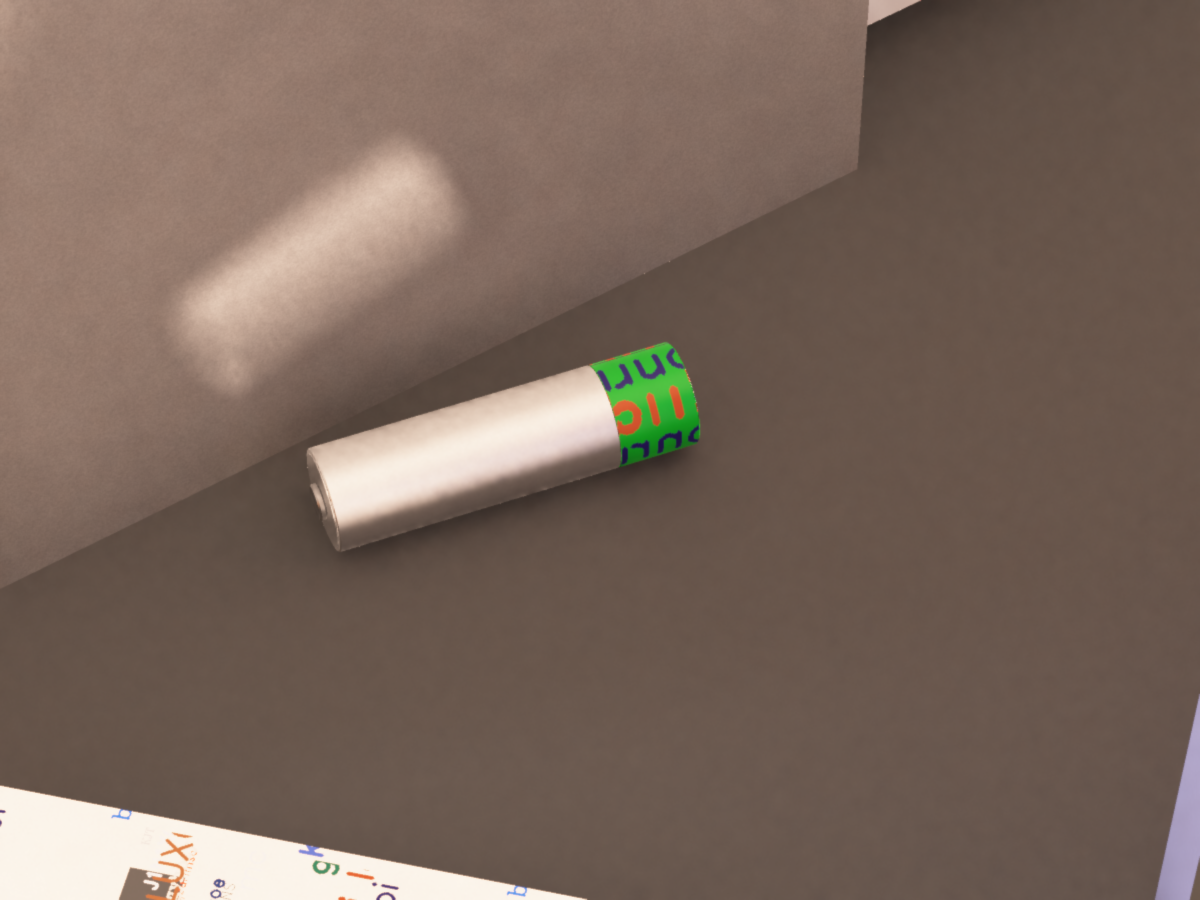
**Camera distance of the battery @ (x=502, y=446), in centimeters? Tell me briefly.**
Somewhere near 60.8 cm.

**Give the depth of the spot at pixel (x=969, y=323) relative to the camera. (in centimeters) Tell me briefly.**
Roughly 64.5 cm from the viewpoint.

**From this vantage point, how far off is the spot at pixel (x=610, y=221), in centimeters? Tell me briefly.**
About 63.6 cm.

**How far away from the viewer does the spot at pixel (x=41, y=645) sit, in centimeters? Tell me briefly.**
Estimated at 60.4 cm.

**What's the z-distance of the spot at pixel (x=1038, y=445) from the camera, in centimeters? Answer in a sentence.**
That's 62.8 cm.

